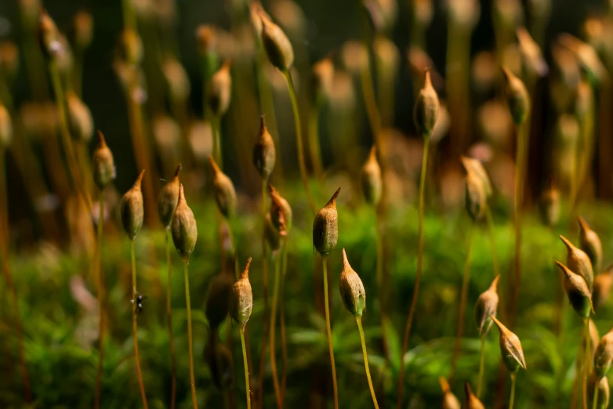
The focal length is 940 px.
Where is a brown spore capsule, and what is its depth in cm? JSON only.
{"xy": [183, 227], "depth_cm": 7.2}
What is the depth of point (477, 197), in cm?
8.2
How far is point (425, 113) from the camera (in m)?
0.078
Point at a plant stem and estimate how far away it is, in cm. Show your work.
Position in the image: (417, 276)
Edge pixels: (398, 407), (429, 137)
Size in the image = sqrt((429 - 398)^2 + (407 - 137)^2) = 272 px
True size: about 2.4 cm
Depth = focal length * true size / size in the image = 940 * 2.4 / 272 = 8.3 cm
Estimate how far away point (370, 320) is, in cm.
10.8
